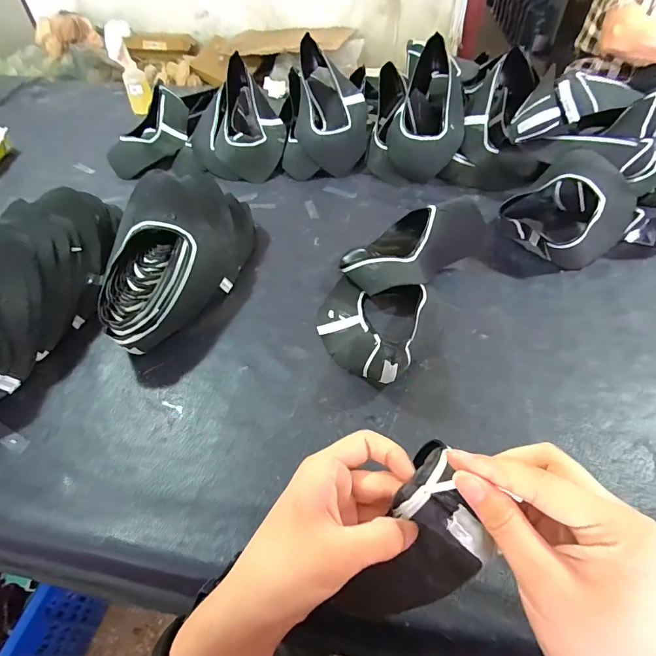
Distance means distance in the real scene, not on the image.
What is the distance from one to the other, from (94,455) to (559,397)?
511 mm

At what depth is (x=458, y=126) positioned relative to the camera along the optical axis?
798 millimetres

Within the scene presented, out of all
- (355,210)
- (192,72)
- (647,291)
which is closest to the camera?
(647,291)

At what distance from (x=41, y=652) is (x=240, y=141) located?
1070mm

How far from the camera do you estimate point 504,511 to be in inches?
7.23

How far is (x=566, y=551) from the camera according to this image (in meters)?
0.18

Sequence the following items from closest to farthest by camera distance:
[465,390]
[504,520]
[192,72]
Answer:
1. [504,520]
2. [465,390]
3. [192,72]

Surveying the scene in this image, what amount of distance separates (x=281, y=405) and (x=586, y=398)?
1.134 ft

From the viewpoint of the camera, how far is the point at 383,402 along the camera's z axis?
45.5 centimetres

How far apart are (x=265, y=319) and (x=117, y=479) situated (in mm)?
258

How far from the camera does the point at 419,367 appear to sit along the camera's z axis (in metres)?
0.48

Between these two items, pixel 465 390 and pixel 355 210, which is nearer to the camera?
pixel 465 390

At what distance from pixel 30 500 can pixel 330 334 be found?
1.185 feet

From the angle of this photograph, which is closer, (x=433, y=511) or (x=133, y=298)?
(x=433, y=511)

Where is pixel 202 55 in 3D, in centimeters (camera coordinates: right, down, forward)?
(-75.5, -163.3, 236.3)

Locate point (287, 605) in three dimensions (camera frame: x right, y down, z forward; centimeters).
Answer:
(-2.1, 14.0, 19.8)

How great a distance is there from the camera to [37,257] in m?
0.49

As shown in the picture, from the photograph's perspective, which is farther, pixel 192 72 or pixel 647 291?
pixel 192 72

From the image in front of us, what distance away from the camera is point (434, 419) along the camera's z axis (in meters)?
0.44

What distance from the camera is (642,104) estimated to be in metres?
0.61

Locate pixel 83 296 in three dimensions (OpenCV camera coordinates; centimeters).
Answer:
(-34.0, -4.3, 54.9)

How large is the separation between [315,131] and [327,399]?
0.58 meters

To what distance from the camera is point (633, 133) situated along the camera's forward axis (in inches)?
24.74
